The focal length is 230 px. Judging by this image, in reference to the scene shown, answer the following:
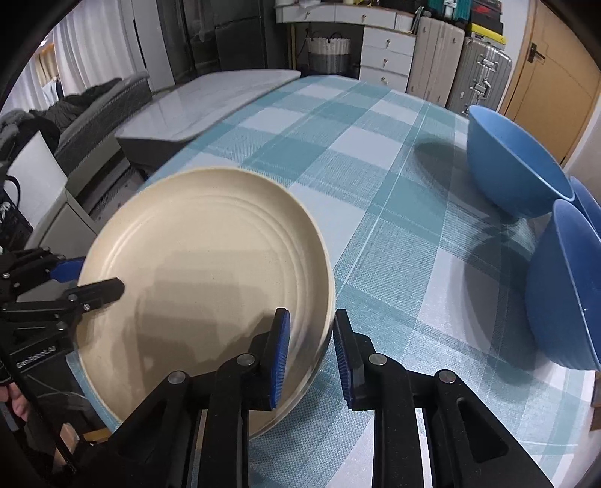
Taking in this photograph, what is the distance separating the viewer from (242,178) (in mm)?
166

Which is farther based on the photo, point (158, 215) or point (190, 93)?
point (190, 93)

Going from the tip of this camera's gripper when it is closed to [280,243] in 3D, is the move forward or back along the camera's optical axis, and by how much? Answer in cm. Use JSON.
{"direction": "forward", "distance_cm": 2.6}

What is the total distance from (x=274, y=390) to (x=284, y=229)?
109mm

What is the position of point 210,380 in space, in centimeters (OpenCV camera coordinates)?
(-3.7, 4.4, 7.0)

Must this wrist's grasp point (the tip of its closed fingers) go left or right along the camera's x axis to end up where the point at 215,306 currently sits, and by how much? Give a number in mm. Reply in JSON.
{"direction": "left", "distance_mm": 63}

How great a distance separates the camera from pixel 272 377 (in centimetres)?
7.2

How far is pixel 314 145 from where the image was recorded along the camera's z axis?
25.1 cm

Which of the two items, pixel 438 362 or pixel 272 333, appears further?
pixel 438 362

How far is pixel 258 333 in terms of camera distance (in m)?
0.131

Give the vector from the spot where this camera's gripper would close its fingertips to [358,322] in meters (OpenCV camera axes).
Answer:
(0.031, 0.006, 0.022)

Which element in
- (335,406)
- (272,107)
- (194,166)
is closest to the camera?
(335,406)

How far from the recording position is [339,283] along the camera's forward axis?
6.48 inches

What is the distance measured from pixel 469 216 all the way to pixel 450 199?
0.028 m

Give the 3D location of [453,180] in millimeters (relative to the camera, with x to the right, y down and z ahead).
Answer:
(171, -96, 228)

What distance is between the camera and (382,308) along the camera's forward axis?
0.155 metres

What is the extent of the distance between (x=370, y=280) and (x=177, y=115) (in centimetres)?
75.8

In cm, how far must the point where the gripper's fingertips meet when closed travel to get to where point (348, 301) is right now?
3.9

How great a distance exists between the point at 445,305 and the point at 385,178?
0.140 metres

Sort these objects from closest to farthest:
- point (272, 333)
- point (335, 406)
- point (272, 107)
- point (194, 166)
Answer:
point (272, 333) → point (335, 406) → point (194, 166) → point (272, 107)

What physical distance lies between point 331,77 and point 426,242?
0.466 metres

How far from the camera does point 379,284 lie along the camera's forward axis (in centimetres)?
16.4

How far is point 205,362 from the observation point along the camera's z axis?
0.397 ft

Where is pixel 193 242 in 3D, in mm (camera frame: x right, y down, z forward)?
(-91, -14, 161)

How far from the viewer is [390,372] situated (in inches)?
2.72

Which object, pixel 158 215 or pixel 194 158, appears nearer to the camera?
pixel 158 215

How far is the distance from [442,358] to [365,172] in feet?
0.625
